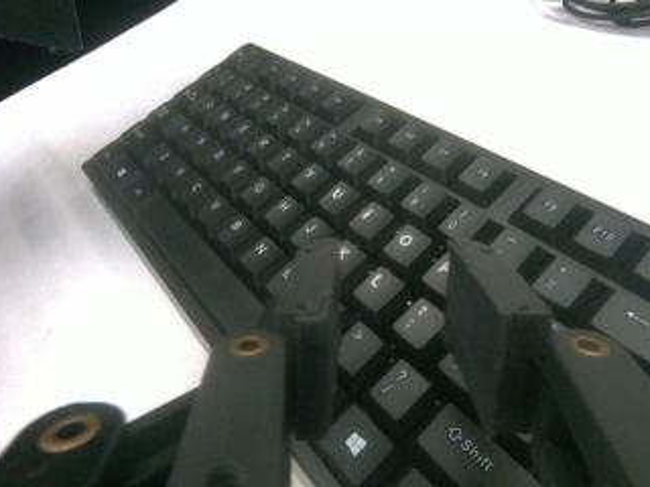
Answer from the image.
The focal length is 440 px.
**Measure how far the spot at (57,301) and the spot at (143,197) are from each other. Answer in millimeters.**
65

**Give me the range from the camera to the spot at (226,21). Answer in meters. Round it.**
0.36

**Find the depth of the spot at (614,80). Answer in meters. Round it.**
0.20

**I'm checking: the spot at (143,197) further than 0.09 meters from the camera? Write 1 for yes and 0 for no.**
1

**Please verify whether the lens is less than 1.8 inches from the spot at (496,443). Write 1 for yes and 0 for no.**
0

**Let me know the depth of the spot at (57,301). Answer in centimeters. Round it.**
22

